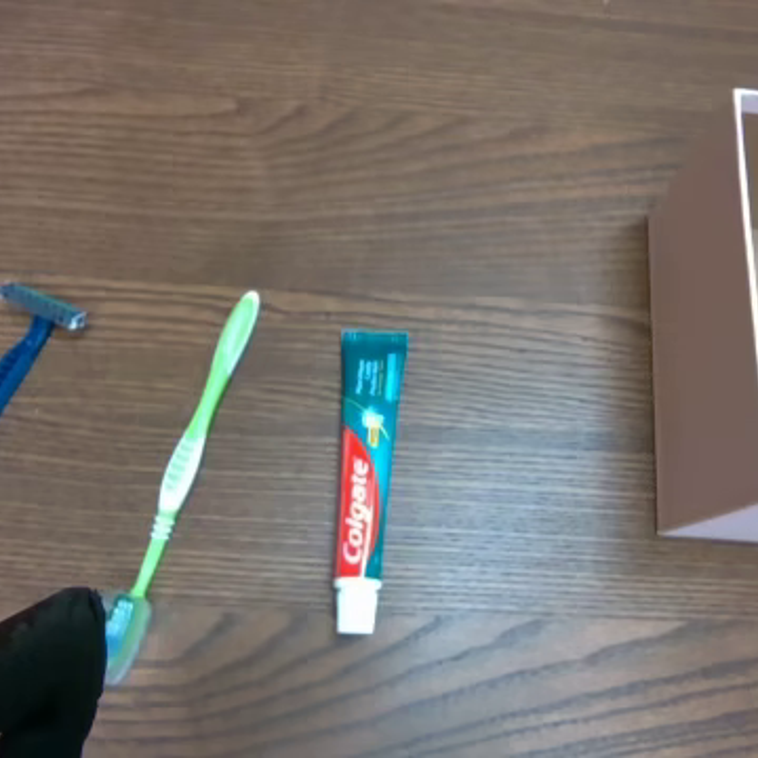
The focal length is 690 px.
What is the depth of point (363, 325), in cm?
35.7
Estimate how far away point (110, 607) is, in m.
0.300
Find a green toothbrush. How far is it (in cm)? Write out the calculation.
Location: (131, 611)
Edges: (105, 683), (242, 298)
Apparent size = sqrt((242 - 105)^2 + (683 - 298)^2) = 409 px
Physical size ≈ 18.5 cm
Distance from the camera = focal length * physical size / apparent size = 690 * 18.5 / 409 = 31.2 cm
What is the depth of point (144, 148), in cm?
38.1
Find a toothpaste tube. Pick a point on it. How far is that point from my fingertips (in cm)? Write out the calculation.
Where the fingertips would meet: at (437, 623), depth ≈ 9.5 cm
Toothpaste tube: at (373, 348), depth ≈ 34.5 cm
Ahead = object depth - fingertip depth = 34.5 - 9.5 = 25.0 cm
Right of the fingertips ≈ -3.5 cm
Down from the fingertips ≈ -5.0 cm
Straight-line distance = sqrt(ahead^2 + right^2 + down^2) = sqrt(25.0^2 + (-3.5)^2 + (-5.0)^2) = 25.7 cm
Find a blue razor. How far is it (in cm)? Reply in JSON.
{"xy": [51, 312], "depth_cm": 33.0}
